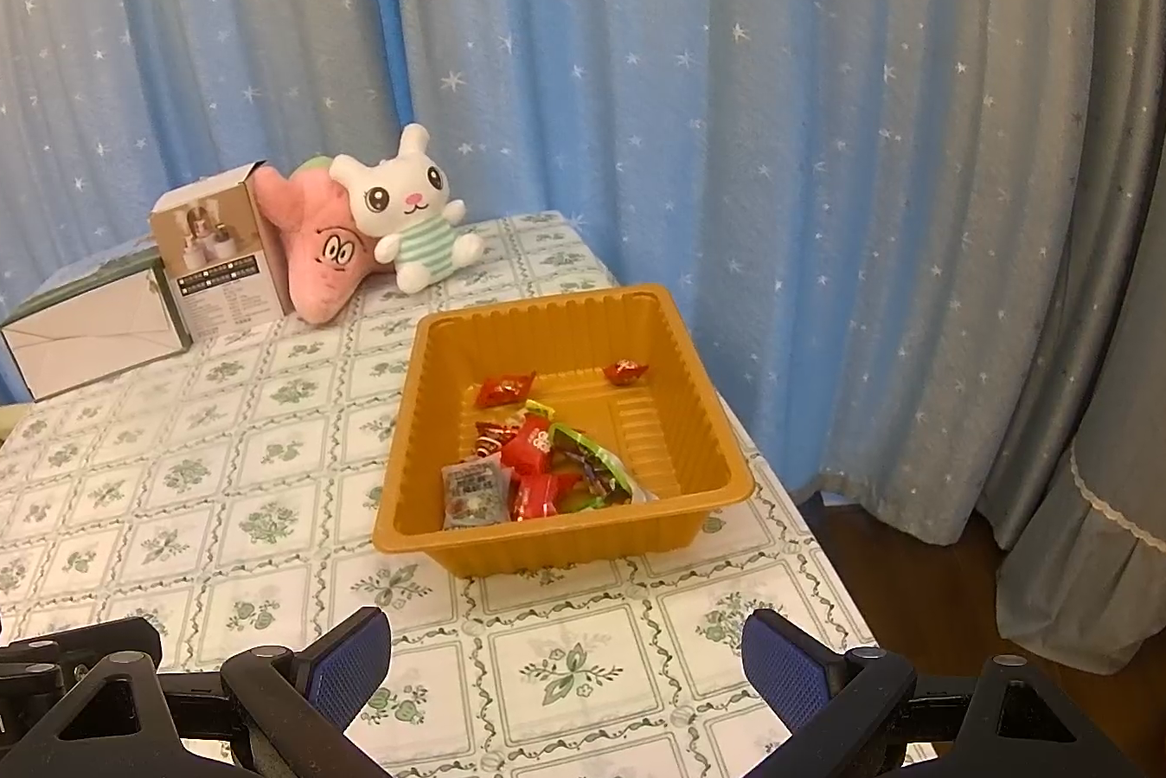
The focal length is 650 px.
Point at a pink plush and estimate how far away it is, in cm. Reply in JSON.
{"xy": [330, 256], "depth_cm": 69.3}
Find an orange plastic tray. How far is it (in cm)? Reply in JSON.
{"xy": [666, 424], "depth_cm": 48.7}
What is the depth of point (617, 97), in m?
0.82
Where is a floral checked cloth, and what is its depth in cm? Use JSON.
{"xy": [205, 491], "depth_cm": 49.7}
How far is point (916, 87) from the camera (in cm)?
75.6
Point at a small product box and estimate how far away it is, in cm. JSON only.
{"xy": [224, 256], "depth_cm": 66.5}
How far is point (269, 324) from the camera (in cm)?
71.6
